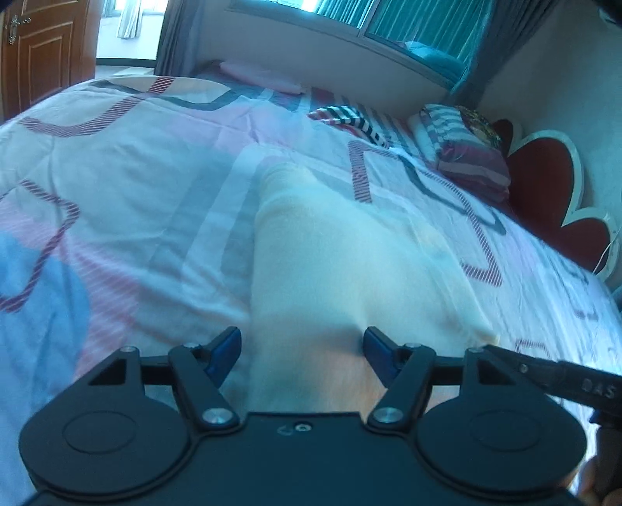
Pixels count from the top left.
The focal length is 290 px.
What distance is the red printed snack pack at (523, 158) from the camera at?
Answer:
This image doesn't seem to have a red printed snack pack in it.
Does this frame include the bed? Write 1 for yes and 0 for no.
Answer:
1
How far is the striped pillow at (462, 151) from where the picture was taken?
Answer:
About 1251 mm from the camera.
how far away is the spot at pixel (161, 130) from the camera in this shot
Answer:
Roughly 278 mm from the viewpoint.
